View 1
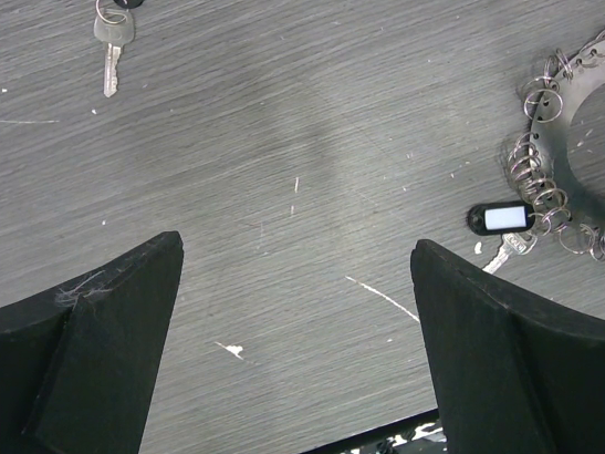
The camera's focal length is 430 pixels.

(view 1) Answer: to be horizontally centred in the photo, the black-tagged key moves left.
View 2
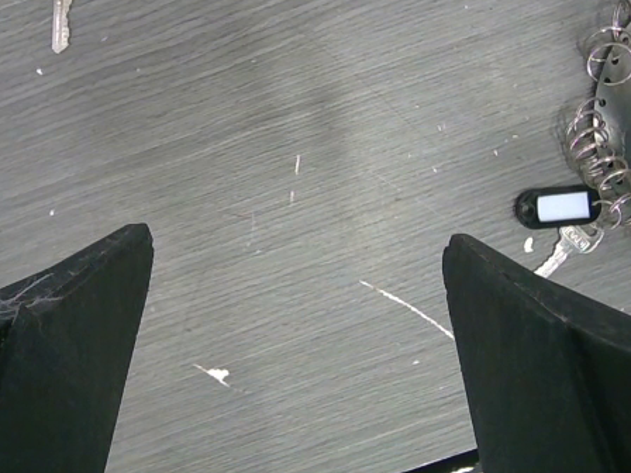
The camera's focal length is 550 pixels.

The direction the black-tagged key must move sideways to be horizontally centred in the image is left.
